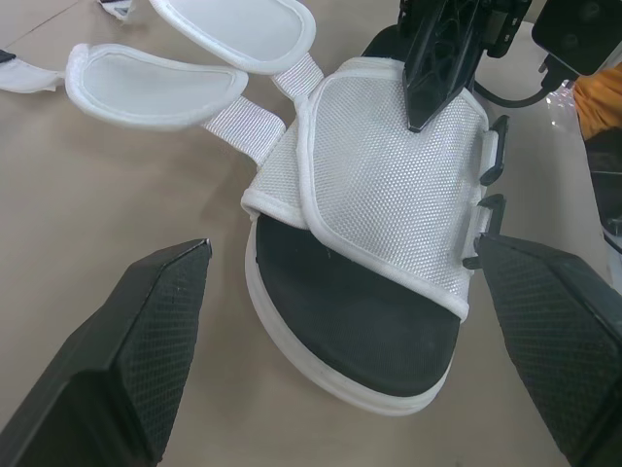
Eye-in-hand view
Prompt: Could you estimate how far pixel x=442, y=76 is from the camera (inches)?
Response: around 6.2 inches

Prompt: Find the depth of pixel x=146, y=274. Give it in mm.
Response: around 71 millimeters

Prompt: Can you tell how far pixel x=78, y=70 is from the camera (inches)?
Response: around 6.1 inches

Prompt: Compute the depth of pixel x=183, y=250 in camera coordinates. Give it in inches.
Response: around 3.3 inches

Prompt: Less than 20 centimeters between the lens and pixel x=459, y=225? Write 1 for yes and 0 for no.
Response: 1

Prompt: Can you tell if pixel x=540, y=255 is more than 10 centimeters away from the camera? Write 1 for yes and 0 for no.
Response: 0

